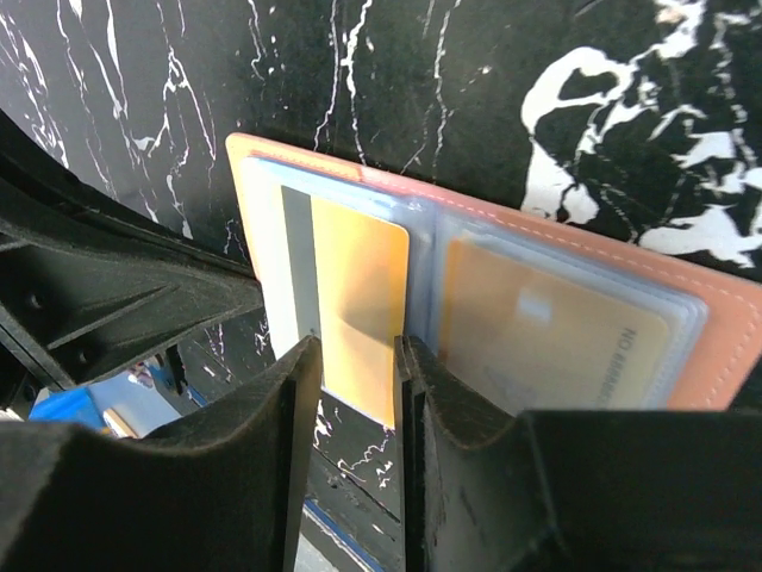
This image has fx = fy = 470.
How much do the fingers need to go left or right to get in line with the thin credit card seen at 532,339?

Probably 1.8 inches right.

